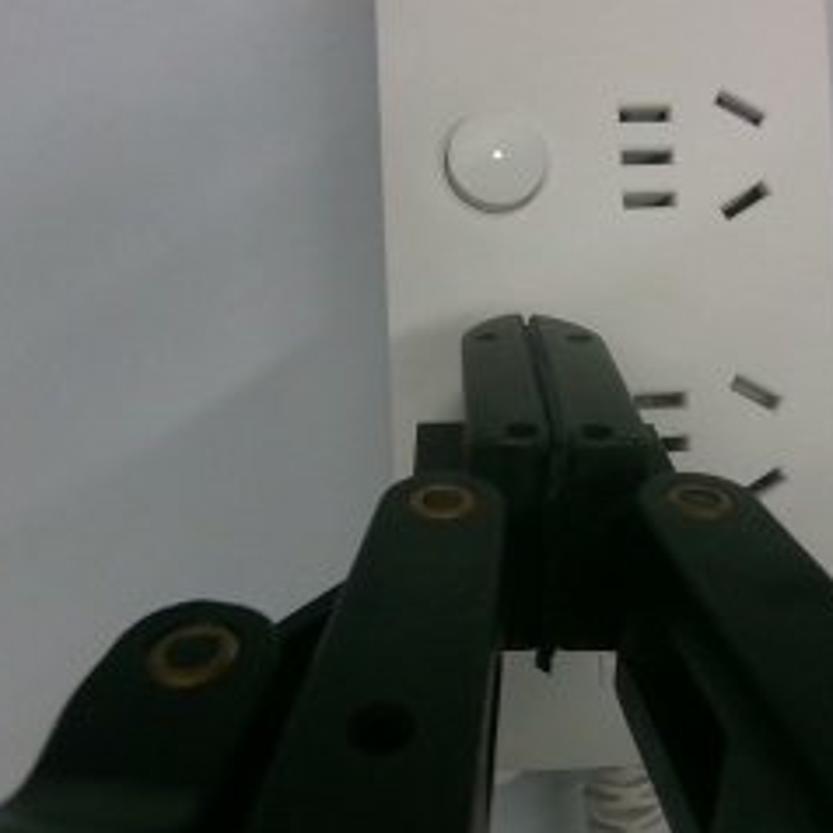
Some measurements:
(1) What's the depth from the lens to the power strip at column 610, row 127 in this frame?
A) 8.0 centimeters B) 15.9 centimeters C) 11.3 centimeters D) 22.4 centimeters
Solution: C) 11.3 centimeters
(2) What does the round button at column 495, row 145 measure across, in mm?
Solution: 15 millimeters
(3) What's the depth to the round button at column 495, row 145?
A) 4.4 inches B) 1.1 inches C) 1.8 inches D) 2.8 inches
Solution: A) 4.4 inches
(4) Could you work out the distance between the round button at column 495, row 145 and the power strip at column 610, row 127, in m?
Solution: 0.018 meters
